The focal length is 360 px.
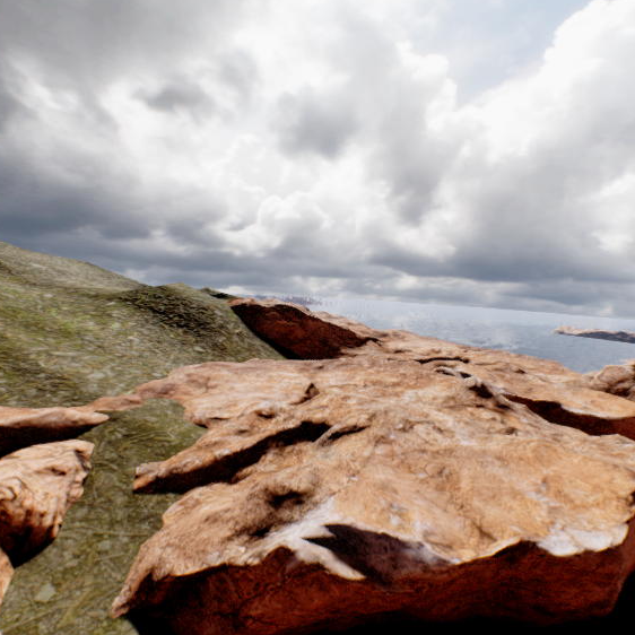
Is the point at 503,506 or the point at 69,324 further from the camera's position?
the point at 69,324

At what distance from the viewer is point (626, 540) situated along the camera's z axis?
17855 mm

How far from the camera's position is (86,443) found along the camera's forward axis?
24185mm

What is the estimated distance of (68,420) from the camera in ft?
80.4

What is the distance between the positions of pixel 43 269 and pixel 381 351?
207ft

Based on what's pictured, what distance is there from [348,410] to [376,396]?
12033 mm

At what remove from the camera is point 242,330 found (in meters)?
56.8

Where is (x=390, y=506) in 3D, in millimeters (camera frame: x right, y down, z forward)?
(3621, 9326, 18145)

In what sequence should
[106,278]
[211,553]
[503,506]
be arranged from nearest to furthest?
[211,553], [503,506], [106,278]

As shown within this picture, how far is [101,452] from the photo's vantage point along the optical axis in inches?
944

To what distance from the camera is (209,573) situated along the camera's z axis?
636 inches

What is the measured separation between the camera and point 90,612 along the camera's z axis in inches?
625

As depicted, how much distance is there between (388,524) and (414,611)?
16.0ft

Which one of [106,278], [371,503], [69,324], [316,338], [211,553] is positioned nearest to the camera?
[211,553]

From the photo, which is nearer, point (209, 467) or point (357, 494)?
point (357, 494)

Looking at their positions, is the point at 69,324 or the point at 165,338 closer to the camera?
the point at 69,324

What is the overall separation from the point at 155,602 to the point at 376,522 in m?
10.1

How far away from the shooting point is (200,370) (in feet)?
127

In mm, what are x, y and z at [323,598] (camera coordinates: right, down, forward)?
(273, 11147, 14867)

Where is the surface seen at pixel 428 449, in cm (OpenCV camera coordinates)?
(798, 939, 2600)

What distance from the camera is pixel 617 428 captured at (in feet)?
137

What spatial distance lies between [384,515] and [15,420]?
71.8ft

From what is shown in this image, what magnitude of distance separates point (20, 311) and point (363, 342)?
49907mm
